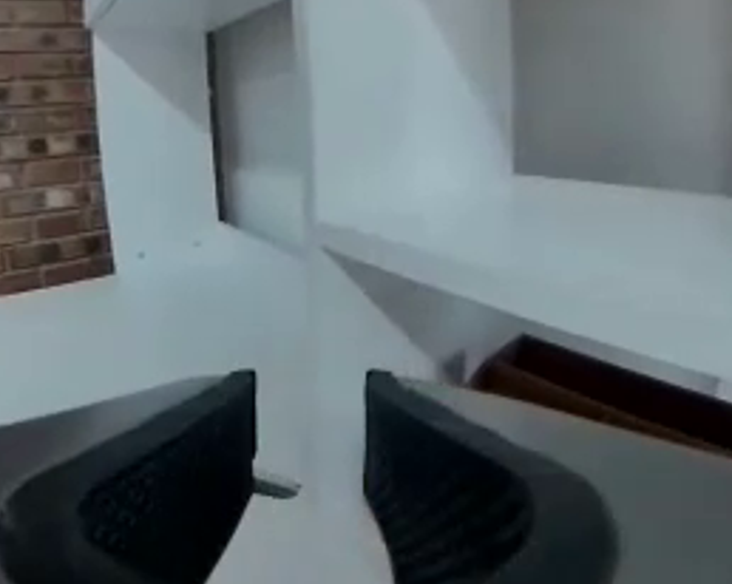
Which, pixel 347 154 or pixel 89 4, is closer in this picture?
pixel 347 154

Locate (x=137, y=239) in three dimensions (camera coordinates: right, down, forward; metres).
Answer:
(-0.463, -0.089, 0.800)

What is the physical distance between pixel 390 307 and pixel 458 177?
0.11 m

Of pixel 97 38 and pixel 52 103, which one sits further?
pixel 52 103

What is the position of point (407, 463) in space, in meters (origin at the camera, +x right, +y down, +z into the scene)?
(0.010, 0.039, 0.100)

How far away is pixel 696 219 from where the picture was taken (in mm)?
224

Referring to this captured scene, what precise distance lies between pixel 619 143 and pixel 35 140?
1.00 m

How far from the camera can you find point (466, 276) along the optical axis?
17.3 cm

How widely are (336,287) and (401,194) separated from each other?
0.07m

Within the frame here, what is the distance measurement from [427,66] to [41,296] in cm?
80.2

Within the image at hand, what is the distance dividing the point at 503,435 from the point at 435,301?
244 millimetres

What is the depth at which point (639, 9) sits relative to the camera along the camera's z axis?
0.31m

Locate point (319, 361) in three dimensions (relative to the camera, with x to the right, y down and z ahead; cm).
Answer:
(-2.8, 4.4, 27.3)

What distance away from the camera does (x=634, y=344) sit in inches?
5.16

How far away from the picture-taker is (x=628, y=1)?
0.31 m

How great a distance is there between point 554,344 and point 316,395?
0.19m

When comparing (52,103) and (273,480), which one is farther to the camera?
(52,103)

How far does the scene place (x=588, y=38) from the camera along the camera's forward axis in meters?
0.35

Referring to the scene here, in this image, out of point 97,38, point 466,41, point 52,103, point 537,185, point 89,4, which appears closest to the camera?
point 466,41

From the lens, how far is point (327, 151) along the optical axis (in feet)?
0.73

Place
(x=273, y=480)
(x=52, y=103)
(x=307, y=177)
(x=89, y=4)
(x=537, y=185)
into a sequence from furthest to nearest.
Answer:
1. (x=52, y=103)
2. (x=89, y=4)
3. (x=273, y=480)
4. (x=537, y=185)
5. (x=307, y=177)

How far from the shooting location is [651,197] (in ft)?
0.93

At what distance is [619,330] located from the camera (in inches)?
5.31
